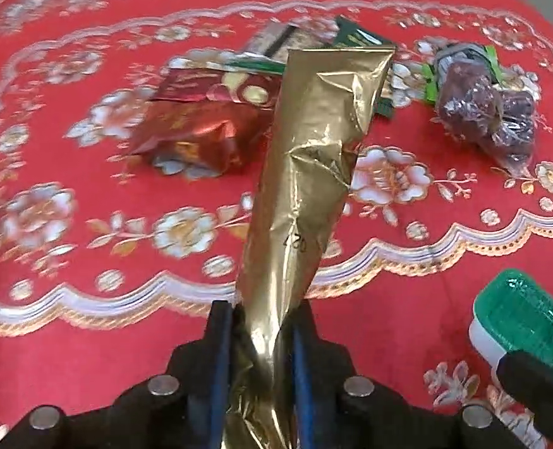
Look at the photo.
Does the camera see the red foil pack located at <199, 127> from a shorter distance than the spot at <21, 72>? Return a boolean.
true
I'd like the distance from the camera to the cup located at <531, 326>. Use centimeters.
approximately 11.8 centimeters
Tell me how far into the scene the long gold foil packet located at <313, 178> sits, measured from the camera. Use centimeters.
approximately 11.9 centimeters
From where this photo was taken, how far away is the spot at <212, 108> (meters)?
approximately 0.200 meters
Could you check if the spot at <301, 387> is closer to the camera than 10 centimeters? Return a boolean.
true
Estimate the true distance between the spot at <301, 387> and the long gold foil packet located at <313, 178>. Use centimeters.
approximately 6.3 centimeters
